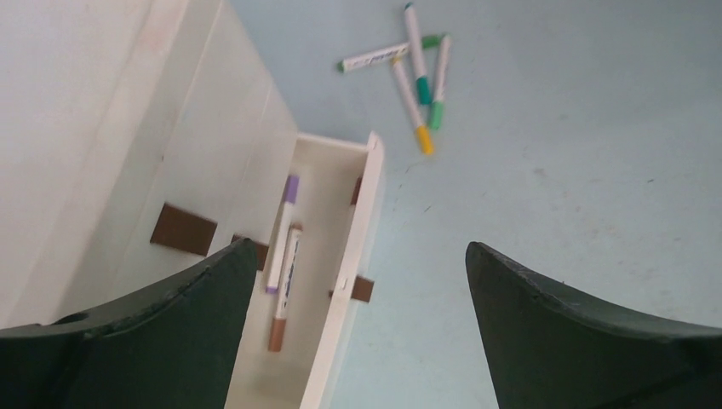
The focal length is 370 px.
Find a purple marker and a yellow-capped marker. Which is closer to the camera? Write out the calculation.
Purple marker: pixel (292, 200), depth: about 38.0 cm
Yellow-capped marker: pixel (399, 72), depth: about 42.2 cm
Compare the depths: 38.0 < 42.2
Closer to the camera: purple marker
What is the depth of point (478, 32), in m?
0.434
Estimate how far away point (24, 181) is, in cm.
15.4
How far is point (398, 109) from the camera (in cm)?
41.6
